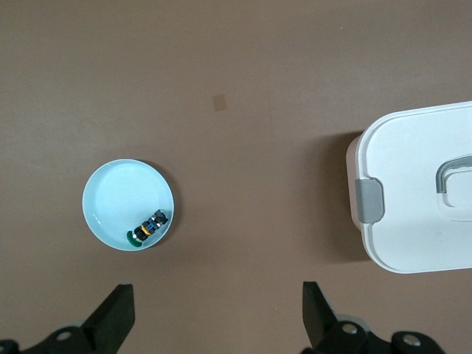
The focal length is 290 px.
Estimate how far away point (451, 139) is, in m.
0.392
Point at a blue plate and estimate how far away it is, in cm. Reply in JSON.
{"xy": [125, 191], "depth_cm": 57.9}
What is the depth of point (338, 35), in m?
0.529
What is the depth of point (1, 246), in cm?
60.8
